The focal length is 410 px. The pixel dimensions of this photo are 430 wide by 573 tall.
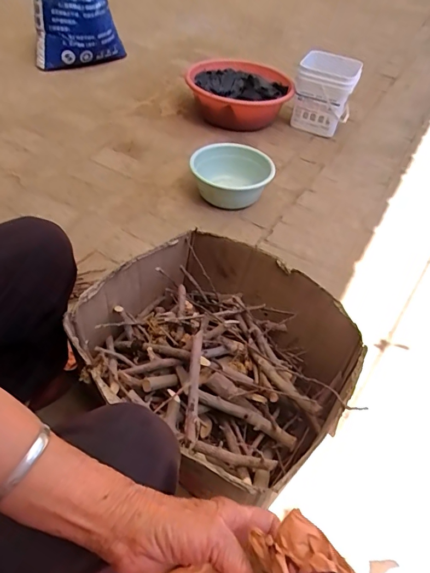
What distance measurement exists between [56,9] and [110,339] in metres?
1.638

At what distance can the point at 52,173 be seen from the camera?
137.6cm

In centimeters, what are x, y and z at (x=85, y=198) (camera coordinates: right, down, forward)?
(-41.5, -28.2, 130.6)

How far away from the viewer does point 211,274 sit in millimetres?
932

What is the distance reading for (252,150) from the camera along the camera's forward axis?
1375 mm

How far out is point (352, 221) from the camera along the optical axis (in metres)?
1.380

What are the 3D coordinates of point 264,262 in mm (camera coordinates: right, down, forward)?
(102, -50, 842)

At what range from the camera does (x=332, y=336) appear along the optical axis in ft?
2.624

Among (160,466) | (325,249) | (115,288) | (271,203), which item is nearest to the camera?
(160,466)

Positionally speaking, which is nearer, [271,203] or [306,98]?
[271,203]

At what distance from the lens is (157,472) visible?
0.351 meters

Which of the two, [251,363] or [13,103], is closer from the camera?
[251,363]

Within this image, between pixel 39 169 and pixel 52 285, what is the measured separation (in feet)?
3.373

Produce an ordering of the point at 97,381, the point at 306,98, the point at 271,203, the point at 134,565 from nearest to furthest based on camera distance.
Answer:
the point at 134,565 < the point at 97,381 < the point at 271,203 < the point at 306,98

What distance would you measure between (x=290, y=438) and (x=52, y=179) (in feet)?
3.685

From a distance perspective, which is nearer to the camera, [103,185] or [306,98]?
[103,185]

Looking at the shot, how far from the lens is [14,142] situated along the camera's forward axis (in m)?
1.500

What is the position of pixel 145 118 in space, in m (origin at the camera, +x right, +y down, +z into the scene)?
(-0.292, -0.709, 1.717)

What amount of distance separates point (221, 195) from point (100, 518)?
1.148 metres

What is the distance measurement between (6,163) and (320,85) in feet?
3.918

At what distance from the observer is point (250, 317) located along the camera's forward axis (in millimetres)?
858

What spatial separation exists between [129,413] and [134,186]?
108.7 centimetres

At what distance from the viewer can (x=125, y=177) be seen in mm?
1397
